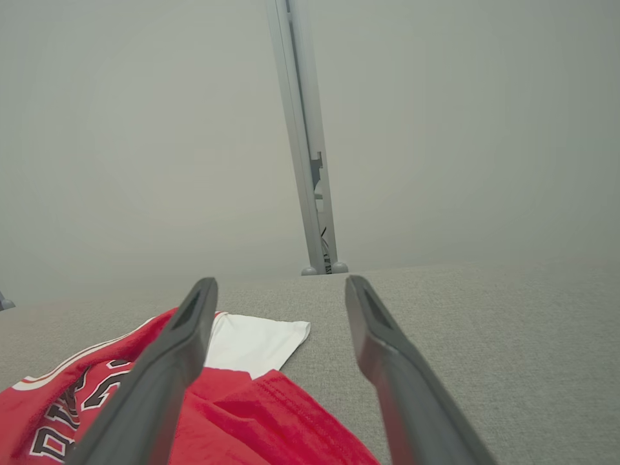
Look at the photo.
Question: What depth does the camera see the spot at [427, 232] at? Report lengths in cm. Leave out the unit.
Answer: 71.6

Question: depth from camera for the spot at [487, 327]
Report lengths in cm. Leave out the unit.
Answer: 30.2

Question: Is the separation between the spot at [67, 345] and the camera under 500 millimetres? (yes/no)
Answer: Yes

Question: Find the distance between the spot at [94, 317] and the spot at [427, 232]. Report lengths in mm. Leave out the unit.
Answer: 647

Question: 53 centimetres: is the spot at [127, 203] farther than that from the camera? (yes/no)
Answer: Yes

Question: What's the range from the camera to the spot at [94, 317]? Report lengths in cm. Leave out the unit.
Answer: 42.0

